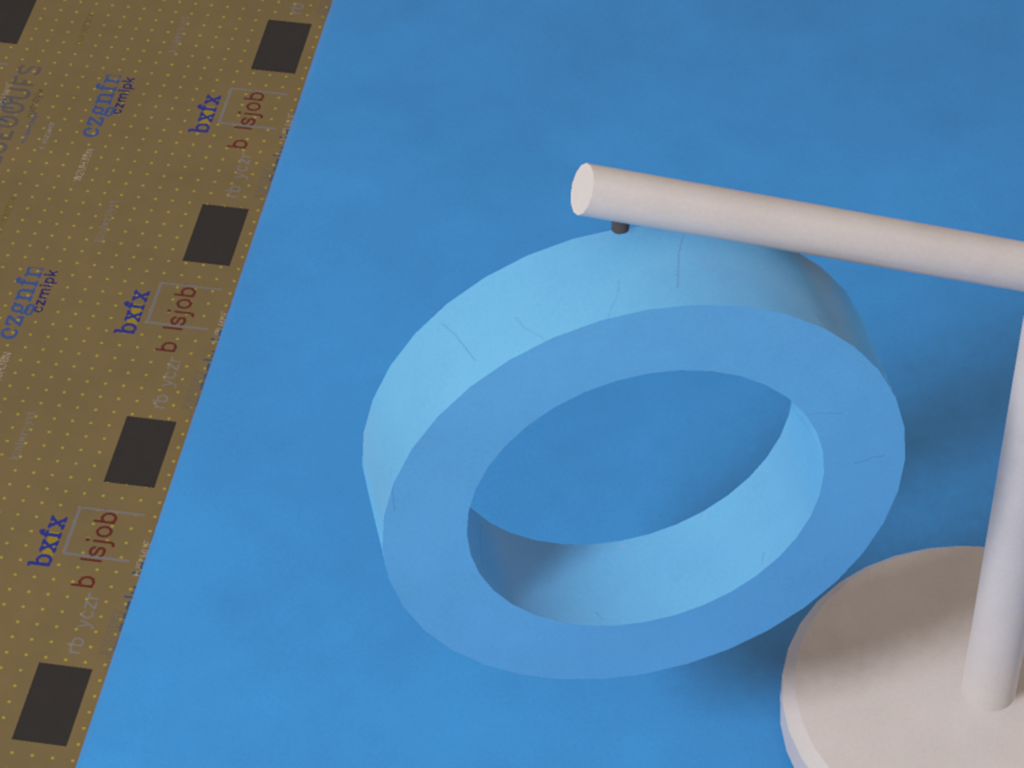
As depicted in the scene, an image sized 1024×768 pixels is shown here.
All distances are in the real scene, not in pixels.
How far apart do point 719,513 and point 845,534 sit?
0.03 metres

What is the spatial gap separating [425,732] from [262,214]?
0.20m

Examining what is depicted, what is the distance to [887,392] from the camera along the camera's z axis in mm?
616

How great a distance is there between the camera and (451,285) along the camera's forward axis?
857 millimetres

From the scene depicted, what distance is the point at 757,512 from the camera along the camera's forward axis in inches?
25.83

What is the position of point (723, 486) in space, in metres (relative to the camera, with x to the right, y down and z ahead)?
(0.056, 0.027, 0.802)

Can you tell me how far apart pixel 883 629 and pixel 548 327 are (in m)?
0.20

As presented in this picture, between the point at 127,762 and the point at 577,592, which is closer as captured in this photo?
the point at 577,592

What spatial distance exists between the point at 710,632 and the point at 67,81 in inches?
68.81

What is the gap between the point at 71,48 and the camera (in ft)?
7.77

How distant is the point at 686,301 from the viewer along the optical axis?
0.59m

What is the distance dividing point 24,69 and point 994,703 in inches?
67.92

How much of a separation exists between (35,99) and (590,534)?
160.2cm

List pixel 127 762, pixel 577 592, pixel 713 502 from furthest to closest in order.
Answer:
1. pixel 713 502
2. pixel 127 762
3. pixel 577 592

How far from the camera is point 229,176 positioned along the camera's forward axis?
7.413 feet

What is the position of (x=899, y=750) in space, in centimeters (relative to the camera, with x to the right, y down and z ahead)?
(9.3, 8.8, 72.2)

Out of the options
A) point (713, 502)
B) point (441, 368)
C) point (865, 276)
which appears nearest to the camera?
point (441, 368)

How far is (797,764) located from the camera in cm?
72.8

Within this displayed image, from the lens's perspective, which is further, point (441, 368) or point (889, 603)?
point (889, 603)

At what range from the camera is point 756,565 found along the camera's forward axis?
0.65 meters

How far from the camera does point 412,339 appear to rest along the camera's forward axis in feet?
2.00

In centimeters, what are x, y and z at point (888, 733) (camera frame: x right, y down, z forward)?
(9.0, 8.4, 72.5)

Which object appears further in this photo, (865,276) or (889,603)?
(865,276)
